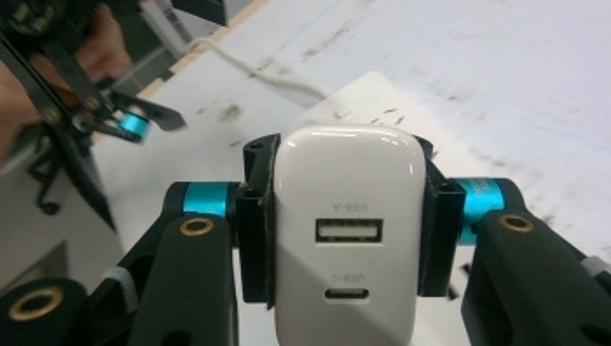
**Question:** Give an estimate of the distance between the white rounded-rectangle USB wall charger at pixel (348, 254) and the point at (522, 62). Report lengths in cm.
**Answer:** 27.5

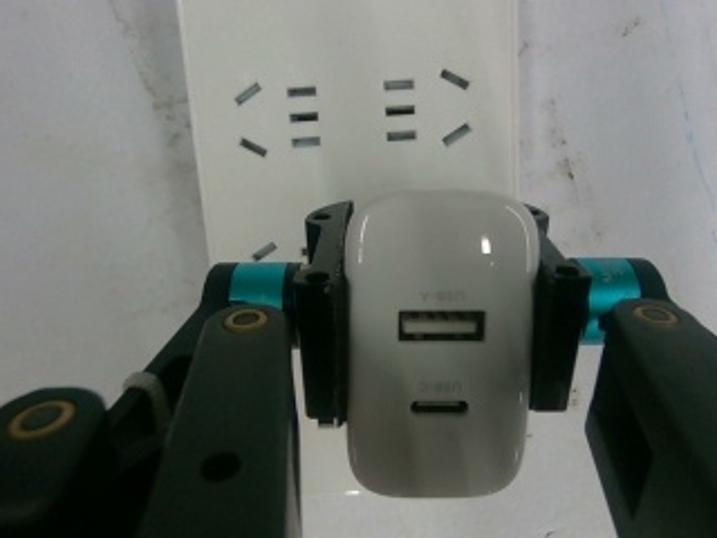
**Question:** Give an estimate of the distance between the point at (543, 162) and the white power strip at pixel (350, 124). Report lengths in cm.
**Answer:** 6.5

